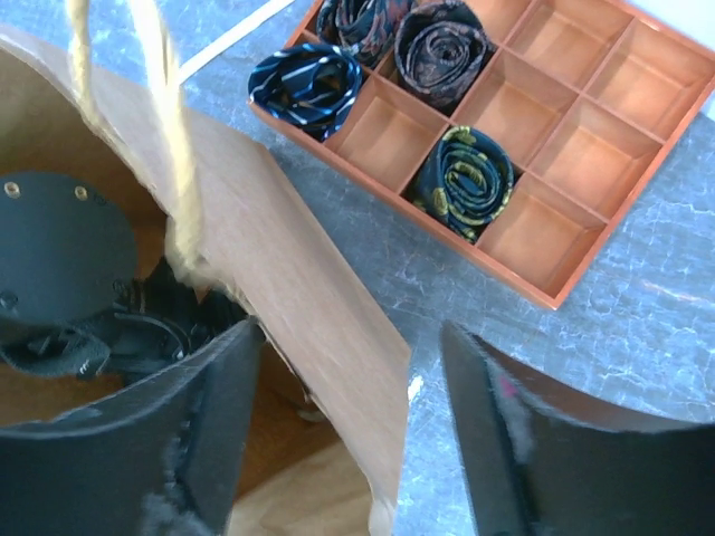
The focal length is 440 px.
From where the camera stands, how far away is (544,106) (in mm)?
431

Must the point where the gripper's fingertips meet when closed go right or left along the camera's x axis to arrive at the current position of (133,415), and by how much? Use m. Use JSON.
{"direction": "left", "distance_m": 0.035}

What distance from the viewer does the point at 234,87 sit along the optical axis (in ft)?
1.549

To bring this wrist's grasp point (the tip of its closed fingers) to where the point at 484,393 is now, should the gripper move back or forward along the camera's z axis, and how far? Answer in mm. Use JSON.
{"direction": "back", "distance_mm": 49}

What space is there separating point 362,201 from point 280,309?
243mm

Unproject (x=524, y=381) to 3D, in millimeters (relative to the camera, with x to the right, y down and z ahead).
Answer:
(35, 23, 91)

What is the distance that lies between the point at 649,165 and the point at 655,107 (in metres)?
0.087

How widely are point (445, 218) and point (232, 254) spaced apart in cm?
21.4

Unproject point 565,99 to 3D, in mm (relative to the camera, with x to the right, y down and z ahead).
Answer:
(197, -158, 405)

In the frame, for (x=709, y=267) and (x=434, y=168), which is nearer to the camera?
(x=434, y=168)

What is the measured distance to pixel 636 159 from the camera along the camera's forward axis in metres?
0.416

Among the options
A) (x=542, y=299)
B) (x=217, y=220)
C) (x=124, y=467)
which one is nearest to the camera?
(x=124, y=467)

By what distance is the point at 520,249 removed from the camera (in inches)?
16.79

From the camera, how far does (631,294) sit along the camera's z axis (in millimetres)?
419

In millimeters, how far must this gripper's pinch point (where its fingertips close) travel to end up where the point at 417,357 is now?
304

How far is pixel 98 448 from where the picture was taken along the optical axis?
5.5 centimetres

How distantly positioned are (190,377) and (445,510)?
0.417 m

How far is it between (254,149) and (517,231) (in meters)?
0.266

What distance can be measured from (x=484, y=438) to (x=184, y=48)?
0.523 m

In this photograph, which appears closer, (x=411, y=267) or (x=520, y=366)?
(x=520, y=366)

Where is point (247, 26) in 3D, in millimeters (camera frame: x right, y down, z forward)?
(-118, -266, 474)

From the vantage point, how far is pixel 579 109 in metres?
0.403

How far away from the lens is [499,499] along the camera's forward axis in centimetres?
9.0

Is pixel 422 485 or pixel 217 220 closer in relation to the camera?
pixel 217 220

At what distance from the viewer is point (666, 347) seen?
413mm

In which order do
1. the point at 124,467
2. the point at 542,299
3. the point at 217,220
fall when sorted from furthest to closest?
the point at 542,299
the point at 217,220
the point at 124,467

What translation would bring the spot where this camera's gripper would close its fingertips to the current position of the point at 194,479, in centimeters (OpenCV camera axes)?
(-3.1, 2.2, -6.1)
